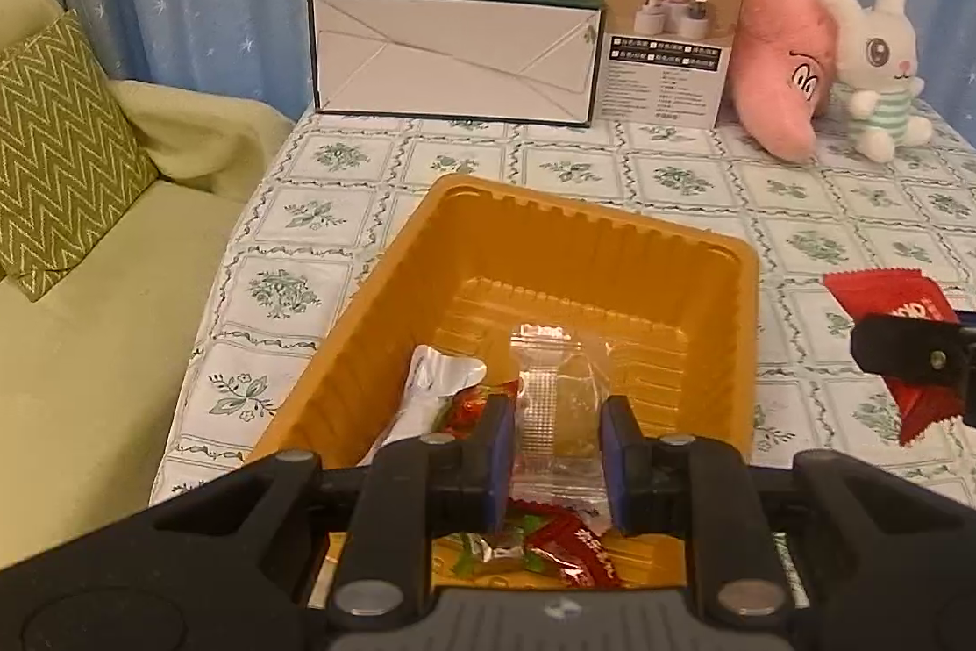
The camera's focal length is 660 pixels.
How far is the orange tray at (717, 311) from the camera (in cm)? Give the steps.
Physical size ~ 23.6 cm
Edge pixels: (334, 323), (758, 308)
Apparent size = sqrt((758 - 334)**2 + (323 - 308)**2) = 424 px
Distance = focal length * physical size / apparent size = 660 * 23.6 / 424 = 36.7 cm
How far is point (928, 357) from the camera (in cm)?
16.7
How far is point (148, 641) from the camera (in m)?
0.05
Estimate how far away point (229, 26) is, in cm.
104.6
